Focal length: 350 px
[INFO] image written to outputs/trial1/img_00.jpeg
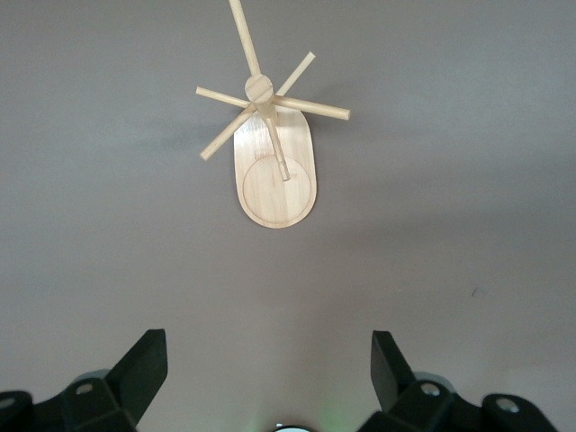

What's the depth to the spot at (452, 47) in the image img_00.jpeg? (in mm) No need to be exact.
roughly 578 mm
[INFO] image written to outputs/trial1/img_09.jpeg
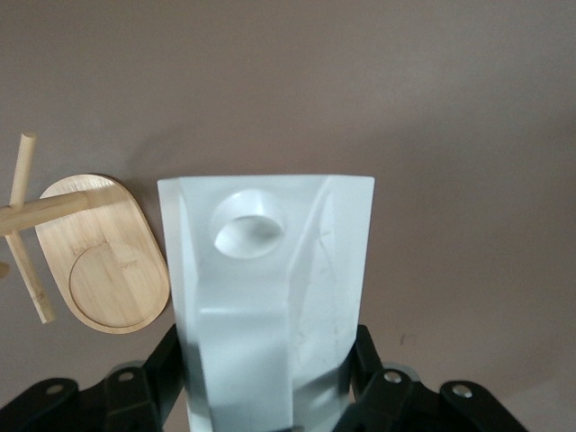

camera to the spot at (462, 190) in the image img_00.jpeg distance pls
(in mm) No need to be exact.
roughly 623 mm
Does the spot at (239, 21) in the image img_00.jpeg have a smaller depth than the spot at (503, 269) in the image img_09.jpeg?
yes
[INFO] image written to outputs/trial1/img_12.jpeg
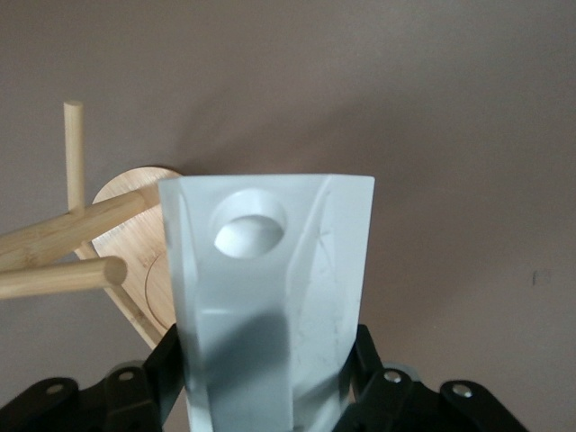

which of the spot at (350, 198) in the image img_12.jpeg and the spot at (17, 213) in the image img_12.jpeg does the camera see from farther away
the spot at (17, 213) in the image img_12.jpeg
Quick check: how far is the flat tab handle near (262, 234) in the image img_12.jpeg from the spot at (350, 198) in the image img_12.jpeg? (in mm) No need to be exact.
roughly 33 mm
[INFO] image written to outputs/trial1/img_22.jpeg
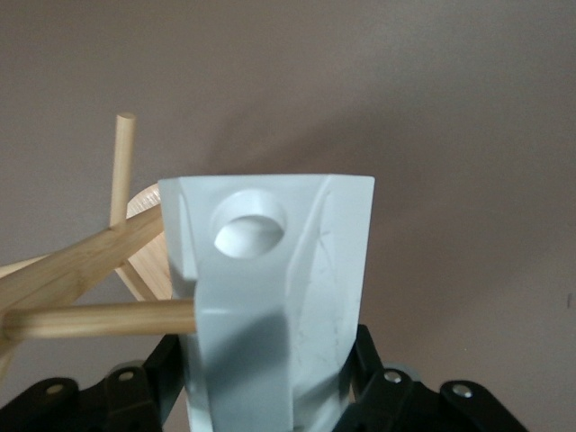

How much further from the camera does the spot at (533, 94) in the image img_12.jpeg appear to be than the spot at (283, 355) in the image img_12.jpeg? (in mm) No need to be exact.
roughly 288 mm
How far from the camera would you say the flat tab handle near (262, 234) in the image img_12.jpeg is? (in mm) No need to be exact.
roughly 119 mm
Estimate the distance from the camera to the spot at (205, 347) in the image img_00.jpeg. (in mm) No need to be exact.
roughly 669 mm
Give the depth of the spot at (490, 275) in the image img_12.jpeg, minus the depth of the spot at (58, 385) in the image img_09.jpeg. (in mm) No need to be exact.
338 mm
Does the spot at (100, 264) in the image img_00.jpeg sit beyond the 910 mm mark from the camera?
no
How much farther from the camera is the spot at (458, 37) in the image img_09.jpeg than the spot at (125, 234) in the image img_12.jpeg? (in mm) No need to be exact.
100 mm
